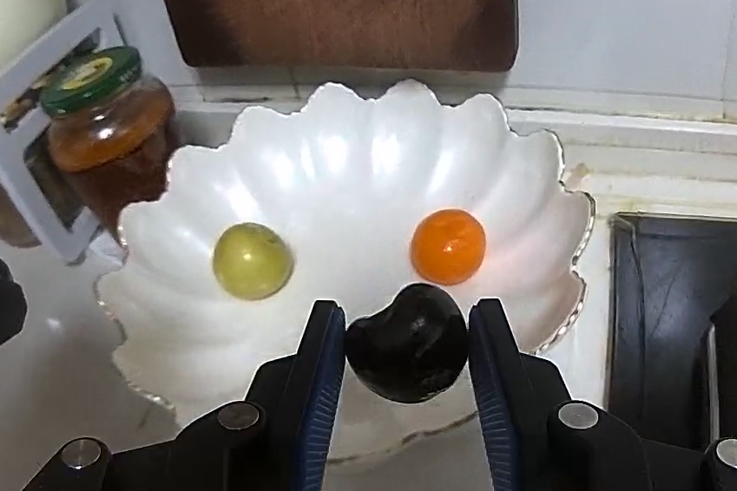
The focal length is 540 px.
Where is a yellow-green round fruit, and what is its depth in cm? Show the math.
Pixel: (251, 265)
Edges: (222, 233), (279, 290)
Size in pixels = √((279 - 222)² + (290 - 233)²) = 81 px
Physical size ≈ 4.8 cm
Distance = focal length · physical size / size in pixels = 540 · 4.8 / 81 = 32.0 cm
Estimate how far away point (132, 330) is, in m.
0.26
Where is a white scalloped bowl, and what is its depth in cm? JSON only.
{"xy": [343, 174], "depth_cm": 39.2}
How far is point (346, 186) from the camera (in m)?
0.39
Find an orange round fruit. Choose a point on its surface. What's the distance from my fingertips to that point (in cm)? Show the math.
Where the fingertips would meet: at (410, 318), depth ≈ 12.9 cm
Orange round fruit: at (449, 241), depth ≈ 30.1 cm
Forward = object depth - fingertip depth = 30.1 - 12.9 = 17.2 cm
Right of the fingertips ≈ 2.3 cm
Down from the fingertips ≈ 0.3 cm
Total distance = √(forward² + right² + down²) = √(17.2² + 2.3² + 0.3²) = 17.4 cm
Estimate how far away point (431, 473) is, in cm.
23.3
